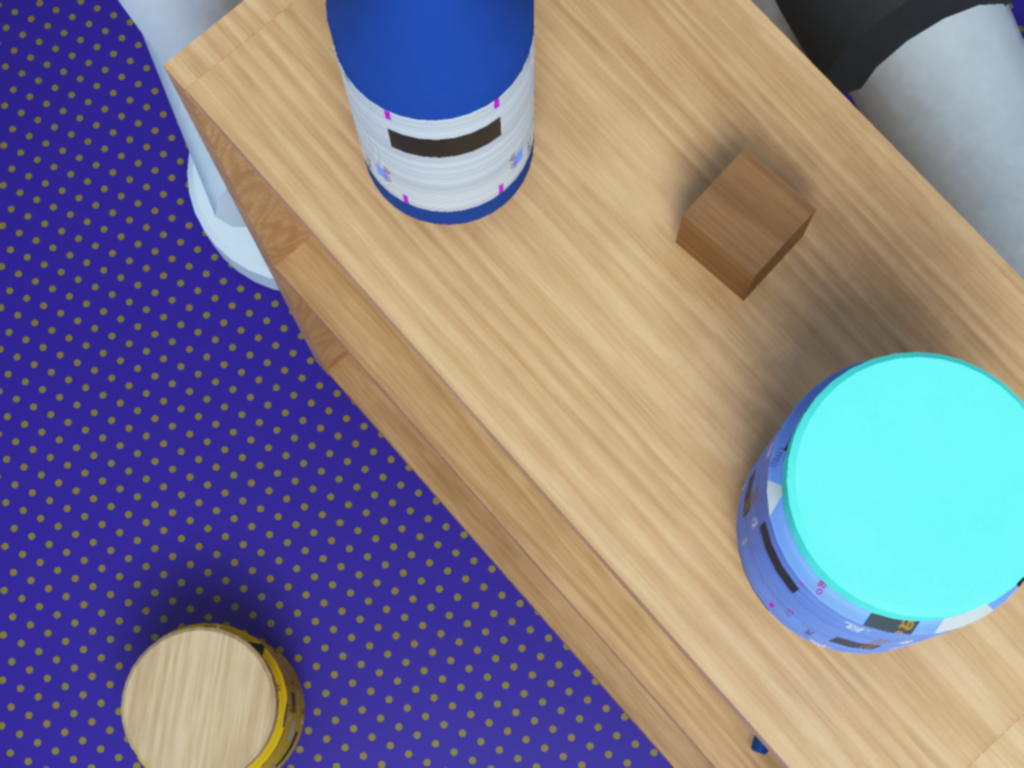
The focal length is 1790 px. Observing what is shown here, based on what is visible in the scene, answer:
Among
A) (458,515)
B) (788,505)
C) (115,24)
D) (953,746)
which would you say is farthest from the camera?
(115,24)

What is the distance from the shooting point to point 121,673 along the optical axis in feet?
3.42

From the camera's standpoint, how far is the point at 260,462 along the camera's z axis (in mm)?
1067

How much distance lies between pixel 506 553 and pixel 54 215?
0.35 m

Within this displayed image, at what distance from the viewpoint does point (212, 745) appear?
0.93 metres

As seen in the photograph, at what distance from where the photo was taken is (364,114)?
540mm

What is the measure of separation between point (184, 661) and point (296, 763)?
12.3cm

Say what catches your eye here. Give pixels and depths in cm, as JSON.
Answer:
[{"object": "cube", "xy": [744, 224], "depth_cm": 58.4}]

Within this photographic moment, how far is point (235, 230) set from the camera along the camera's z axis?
3.485ft

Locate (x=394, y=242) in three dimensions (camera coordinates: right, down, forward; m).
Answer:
(-0.040, -0.049, 0.617)

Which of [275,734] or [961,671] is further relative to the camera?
[275,734]

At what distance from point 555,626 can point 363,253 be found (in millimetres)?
462

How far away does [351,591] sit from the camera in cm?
105.0

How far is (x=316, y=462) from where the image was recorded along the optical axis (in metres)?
1.07

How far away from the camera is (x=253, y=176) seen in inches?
29.10

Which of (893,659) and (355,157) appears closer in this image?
(893,659)

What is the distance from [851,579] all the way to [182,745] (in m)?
0.54

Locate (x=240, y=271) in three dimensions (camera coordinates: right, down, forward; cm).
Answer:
(-16.4, -6.8, 108.4)
